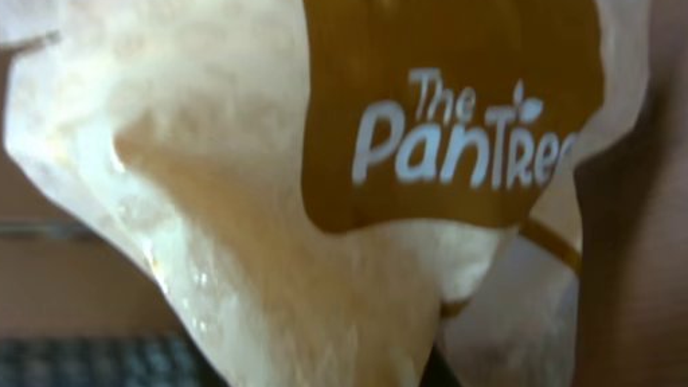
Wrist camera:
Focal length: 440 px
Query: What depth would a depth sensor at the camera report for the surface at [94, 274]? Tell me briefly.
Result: I'd say 65.9 centimeters.
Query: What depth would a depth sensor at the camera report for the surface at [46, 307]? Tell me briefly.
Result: I'd say 61.3 centimeters.
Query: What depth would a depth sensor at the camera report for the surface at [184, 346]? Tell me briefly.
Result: I'd say 41.6 centimeters.
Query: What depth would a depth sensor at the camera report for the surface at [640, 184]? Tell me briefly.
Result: I'd say 18.1 centimeters.
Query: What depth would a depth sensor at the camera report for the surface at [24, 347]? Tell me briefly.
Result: I'd say 33.8 centimeters.
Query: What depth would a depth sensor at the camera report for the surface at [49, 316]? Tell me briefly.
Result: I'd say 61.2 centimeters.
